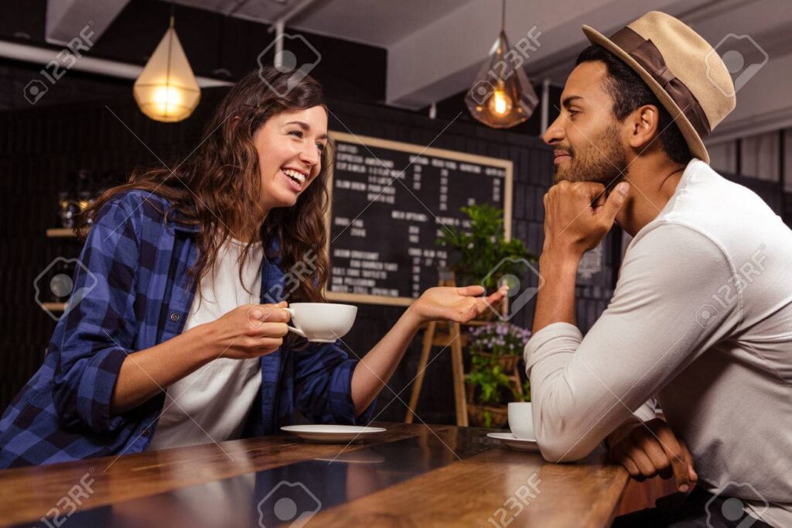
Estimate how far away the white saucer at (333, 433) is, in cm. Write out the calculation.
Edge pixels: (281, 431), (385, 431)
Physical size ≈ 19.0 cm
Size in the image = 385 - 281 = 104 px
Focal length ≈ 750 px
Depth = focal length · physical size / size in the image = 750 · 19.0 / 104 = 137.0 cm
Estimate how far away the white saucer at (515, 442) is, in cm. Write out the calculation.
Edge pixels: (486, 434), (538, 449)
Physical size ≈ 10.2 cm
Size in the image = √((538 - 486)² + (449 - 434)²) = 54 px
Depth = focal length · physical size / size in the image = 750 · 10.2 / 54 = 141.7 cm
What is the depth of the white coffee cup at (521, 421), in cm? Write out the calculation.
Edge pixels: (518, 401), (522, 439)
Physical size ≈ 7.5 cm
Size in the image = √((522 - 518)² + (439 - 401)²) = 38 px
Depth = focal length · physical size / size in the image = 750 · 7.5 / 38 = 148.0 cm
